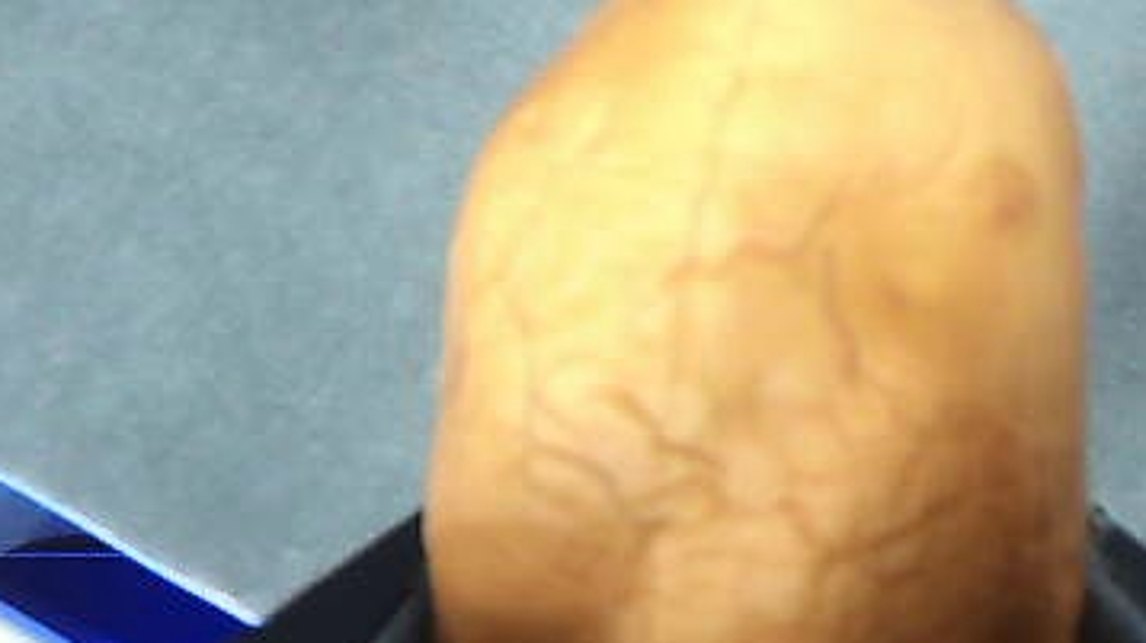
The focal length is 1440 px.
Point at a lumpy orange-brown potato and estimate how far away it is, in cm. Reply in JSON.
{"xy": [760, 452], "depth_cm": 8.9}
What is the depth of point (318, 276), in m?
0.37
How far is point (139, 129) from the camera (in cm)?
38.0
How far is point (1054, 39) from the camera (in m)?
0.41
